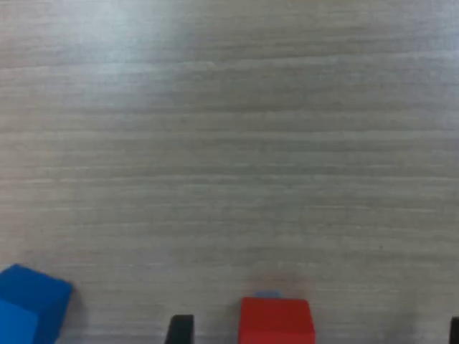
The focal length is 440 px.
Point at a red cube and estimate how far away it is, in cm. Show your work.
Pixel: (277, 321)
Opposite edges: (239, 320), (312, 320)
Size in the image = 312 - 239 = 73 px
Actual size: about 2.5 cm
Depth = focal length * actual size / size in the image = 440 * 2.5 / 73 = 15.1 cm
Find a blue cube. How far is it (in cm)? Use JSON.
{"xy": [29, 304], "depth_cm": 15.3}
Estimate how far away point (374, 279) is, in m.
0.165
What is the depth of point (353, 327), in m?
0.168
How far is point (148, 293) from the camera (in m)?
0.173
